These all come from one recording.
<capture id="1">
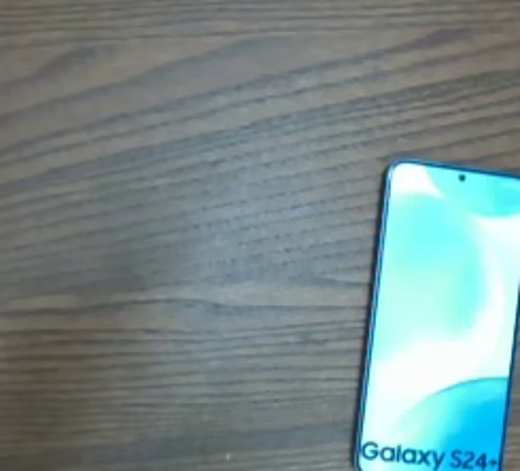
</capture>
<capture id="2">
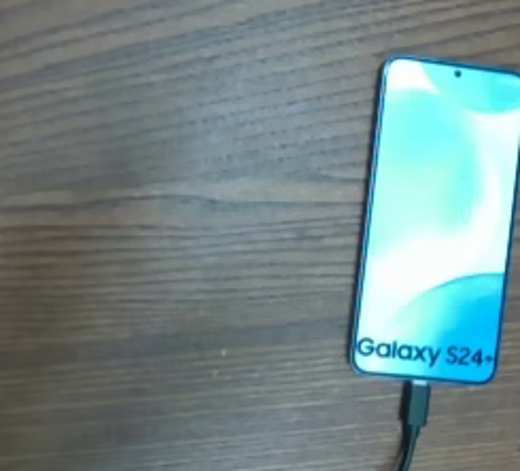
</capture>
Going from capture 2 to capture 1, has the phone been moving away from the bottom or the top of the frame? The top.
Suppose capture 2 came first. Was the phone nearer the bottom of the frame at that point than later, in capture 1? No.
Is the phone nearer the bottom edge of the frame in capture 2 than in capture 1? No.
